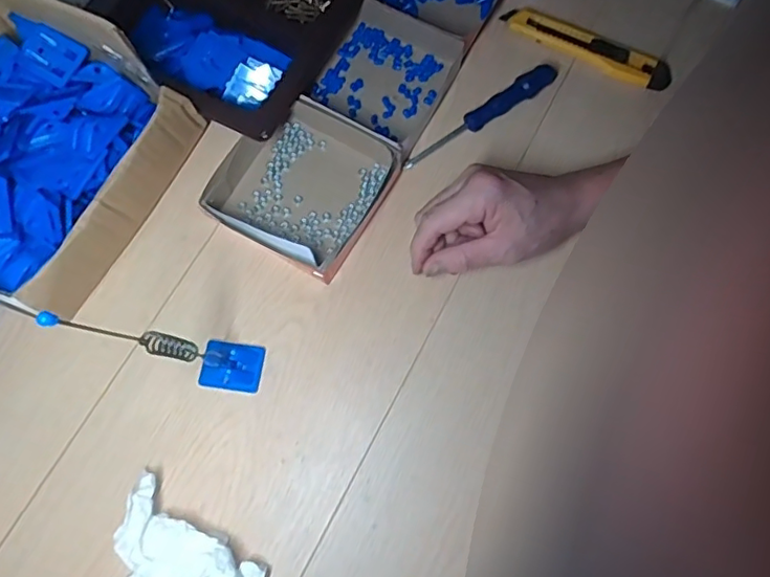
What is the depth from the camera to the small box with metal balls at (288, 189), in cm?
48.4
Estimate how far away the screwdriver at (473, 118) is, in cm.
51.1
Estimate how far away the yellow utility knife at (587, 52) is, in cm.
54.4
